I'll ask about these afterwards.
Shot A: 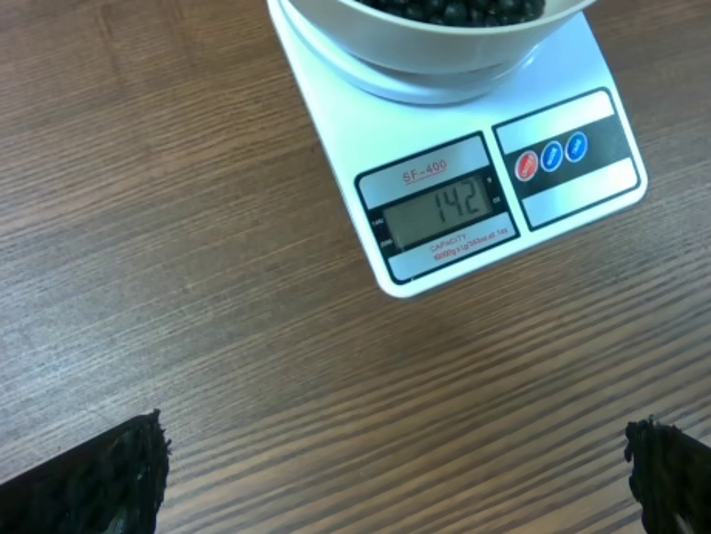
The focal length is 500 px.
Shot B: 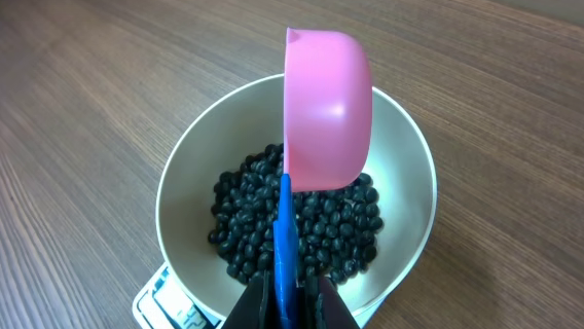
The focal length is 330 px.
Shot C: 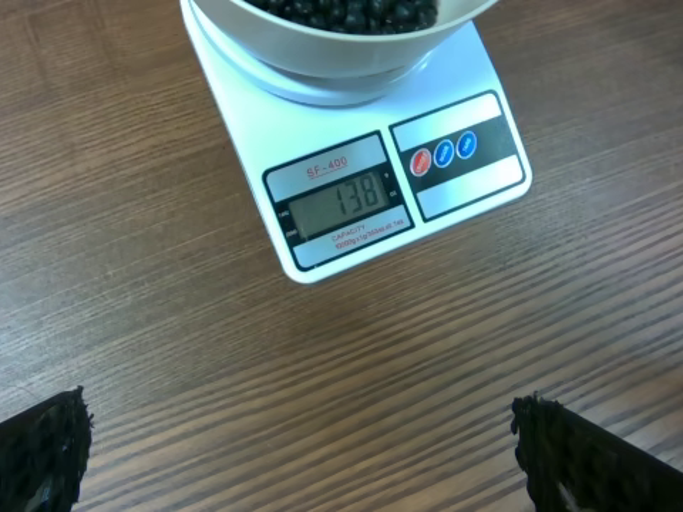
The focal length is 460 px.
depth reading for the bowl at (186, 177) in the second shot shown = 23.4 centimeters
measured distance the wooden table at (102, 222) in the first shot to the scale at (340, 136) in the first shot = 12.0 centimeters
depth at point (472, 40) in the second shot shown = 34.6 centimeters
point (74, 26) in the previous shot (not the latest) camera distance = 52.6 centimeters
